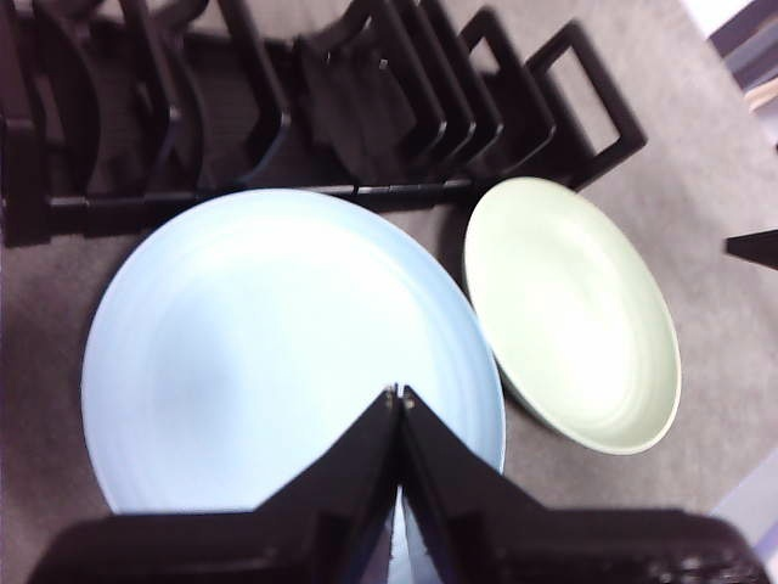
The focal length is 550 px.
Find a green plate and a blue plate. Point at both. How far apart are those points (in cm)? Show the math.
Green plate: at (571, 310), depth ~ 40.8 cm
Blue plate: at (281, 353), depth ~ 27.3 cm
Difference in the image plane ~ 18.7 cm
Depth difference = 40.8 - 27.3 = 13.5 cm
Straight-line distance = sqrt(difference in the image plane**2 + depth difference**2) = sqrt(18.7**2 + 13.5**2) = 23.1 cm
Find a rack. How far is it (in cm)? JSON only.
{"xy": [317, 110], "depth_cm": 33.1}
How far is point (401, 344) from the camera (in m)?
0.311
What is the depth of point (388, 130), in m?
0.344
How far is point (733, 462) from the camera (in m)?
0.438
